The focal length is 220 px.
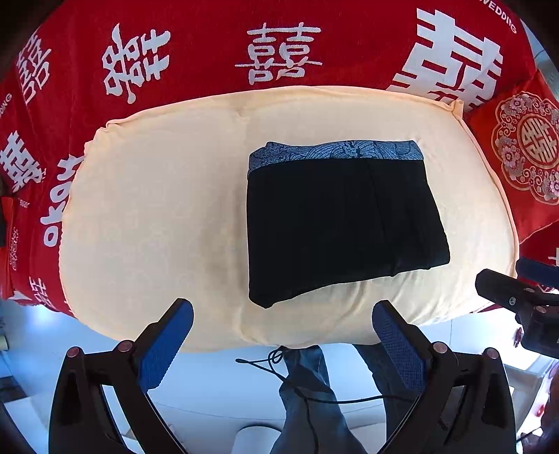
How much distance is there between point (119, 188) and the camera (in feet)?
1.24

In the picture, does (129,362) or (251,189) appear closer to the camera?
(129,362)

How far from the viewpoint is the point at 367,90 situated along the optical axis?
38.8 centimetres

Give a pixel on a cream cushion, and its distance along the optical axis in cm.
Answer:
(157, 210), 36.7 cm

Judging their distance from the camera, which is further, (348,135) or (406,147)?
(348,135)

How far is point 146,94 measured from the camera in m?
0.36

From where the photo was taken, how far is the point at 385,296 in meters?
0.32

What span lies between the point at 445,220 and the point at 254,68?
50.5 cm

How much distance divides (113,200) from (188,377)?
0.82m

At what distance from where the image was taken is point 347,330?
0.32m

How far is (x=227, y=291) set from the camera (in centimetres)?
34.3

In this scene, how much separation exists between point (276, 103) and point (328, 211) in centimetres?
29.8

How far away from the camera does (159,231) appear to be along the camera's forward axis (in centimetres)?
35.9

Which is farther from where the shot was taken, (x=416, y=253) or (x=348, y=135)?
(x=348, y=135)

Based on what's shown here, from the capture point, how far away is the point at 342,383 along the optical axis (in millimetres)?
765

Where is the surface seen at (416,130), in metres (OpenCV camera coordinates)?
(0.312, -0.238, 0.370)

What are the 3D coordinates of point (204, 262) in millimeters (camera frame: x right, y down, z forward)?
(-127, 45, 349)

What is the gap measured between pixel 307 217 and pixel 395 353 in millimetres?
200

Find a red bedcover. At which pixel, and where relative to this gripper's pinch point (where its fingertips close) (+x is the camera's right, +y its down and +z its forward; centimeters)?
[196, 59], offset (-16.7, -39.3, 17.2)
